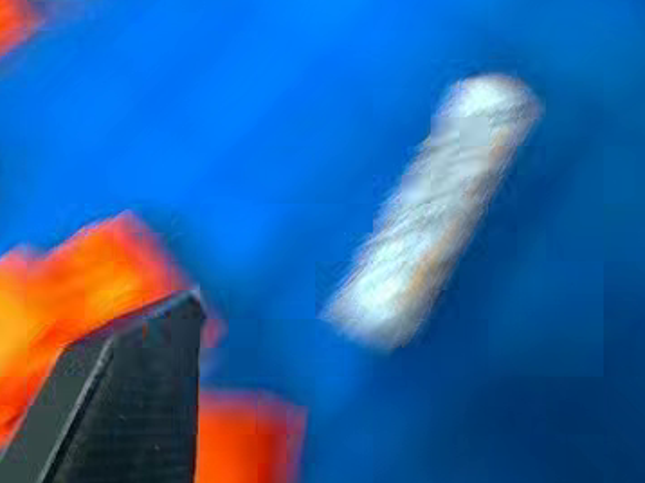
Operator: Okay, and how long is the batteries at (x=431, y=211)?
Robot: Looks like 6.9 cm.
Operator: For my lab report, what is the width of the batteries at (x=431, y=211)?
Robot: It's about 2.0 cm across.
Operator: How far into the scene is the batteries at (x=431, y=211), counting from the camera?
Robot: It's 14.8 cm away.
